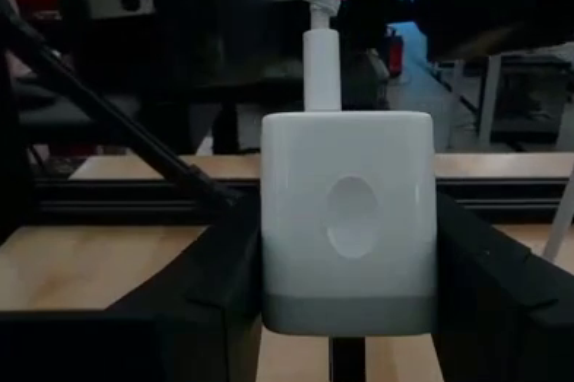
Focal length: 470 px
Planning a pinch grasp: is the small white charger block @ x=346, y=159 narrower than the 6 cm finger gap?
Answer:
yes
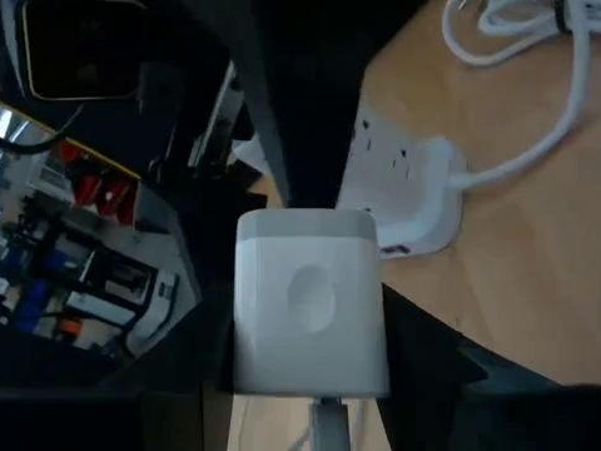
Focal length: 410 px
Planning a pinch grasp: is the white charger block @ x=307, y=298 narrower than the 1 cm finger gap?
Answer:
no
